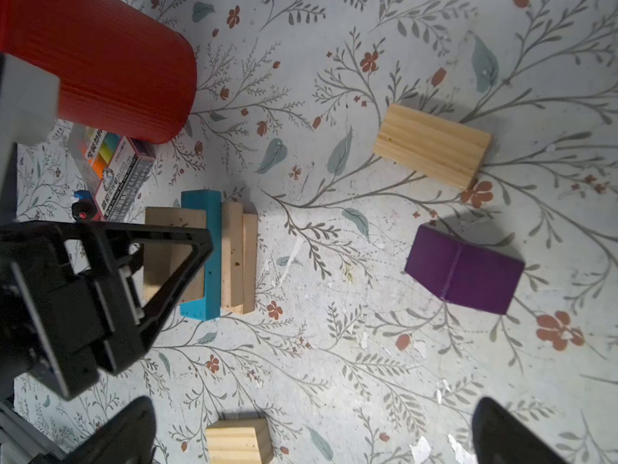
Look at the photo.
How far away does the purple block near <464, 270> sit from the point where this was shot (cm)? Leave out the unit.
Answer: 15.8
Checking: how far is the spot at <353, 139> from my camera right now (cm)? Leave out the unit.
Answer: 21.9
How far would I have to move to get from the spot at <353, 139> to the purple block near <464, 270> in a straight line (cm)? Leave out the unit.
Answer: 10.9
